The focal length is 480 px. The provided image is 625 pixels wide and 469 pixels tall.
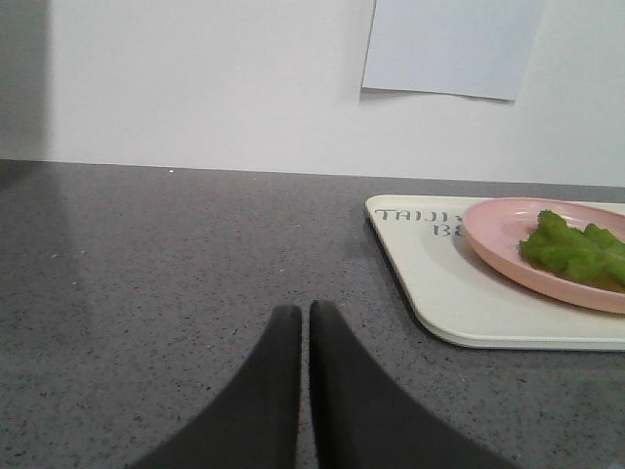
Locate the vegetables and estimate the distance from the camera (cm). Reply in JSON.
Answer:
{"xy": [575, 251], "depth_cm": 39.7}

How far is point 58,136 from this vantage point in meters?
0.640

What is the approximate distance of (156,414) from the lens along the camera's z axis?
9.57 inches

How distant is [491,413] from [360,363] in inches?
8.22

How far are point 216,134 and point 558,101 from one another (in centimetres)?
46.4

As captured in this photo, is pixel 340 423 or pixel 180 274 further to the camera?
pixel 180 274

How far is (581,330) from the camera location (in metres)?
0.343

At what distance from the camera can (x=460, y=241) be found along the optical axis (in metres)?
0.474

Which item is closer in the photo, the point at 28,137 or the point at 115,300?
the point at 115,300

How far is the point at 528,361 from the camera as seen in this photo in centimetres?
30.6

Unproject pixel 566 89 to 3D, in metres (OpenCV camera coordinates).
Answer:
(0.357, -0.164, 0.652)

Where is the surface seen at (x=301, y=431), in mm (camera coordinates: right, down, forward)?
(0, 107, 237)

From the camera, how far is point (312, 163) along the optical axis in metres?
0.675

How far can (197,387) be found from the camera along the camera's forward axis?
0.862 feet

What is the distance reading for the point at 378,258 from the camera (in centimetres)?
43.2

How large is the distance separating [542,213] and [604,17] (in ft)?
1.073

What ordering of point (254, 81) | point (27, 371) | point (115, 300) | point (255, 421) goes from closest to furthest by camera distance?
point (255, 421)
point (27, 371)
point (115, 300)
point (254, 81)

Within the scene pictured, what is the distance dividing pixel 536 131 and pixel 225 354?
56.8cm

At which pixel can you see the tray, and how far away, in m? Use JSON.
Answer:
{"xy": [459, 303], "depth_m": 0.365}
